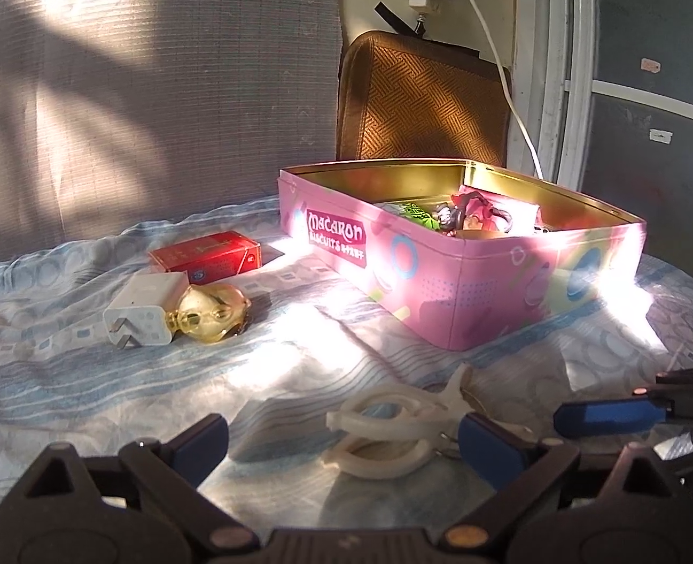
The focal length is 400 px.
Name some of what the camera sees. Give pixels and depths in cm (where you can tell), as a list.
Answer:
- red box (206, 258): 31.3 cm
- open pink macaron tin (446, 279): 22.2 cm
- white plastic clip (382, 429): 14.2 cm
- gold bottle (214, 306): 22.6 cm
- white cable (521, 124)
- white charger plug (145, 309): 22.3 cm

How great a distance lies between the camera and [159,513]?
6.3 cm

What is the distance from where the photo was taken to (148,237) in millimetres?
390

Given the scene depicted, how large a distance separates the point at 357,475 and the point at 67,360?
197mm

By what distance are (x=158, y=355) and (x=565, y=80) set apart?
75.9 centimetres

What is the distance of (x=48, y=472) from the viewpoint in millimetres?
65

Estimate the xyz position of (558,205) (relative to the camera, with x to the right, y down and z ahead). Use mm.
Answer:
(270, -105, 454)

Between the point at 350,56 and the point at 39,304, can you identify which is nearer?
the point at 39,304

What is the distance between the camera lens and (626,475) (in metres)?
0.070

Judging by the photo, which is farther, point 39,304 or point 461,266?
point 39,304

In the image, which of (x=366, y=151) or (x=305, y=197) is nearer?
(x=305, y=197)

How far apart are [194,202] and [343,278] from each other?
0.223m

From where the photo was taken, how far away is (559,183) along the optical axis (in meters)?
0.622

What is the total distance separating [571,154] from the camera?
0.592m

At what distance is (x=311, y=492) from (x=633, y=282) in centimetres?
40.1

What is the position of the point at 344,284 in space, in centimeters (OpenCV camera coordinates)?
(-0.1, 0.2, 31.8)

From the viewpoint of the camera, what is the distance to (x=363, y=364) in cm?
21.5

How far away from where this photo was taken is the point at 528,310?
25.7 centimetres
